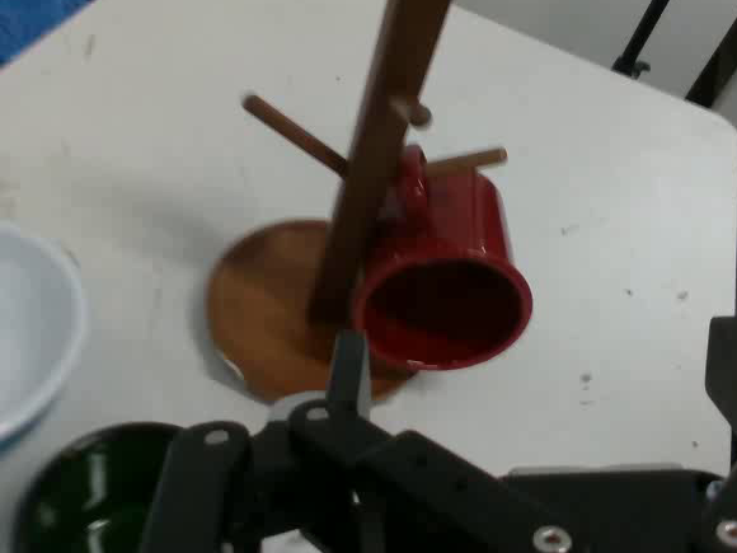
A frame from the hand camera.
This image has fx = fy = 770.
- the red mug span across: 9.1 centimetres.
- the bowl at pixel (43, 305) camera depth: 43.0 centimetres.
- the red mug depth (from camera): 47.8 centimetres.
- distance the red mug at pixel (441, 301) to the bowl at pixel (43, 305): 22.8 centimetres.
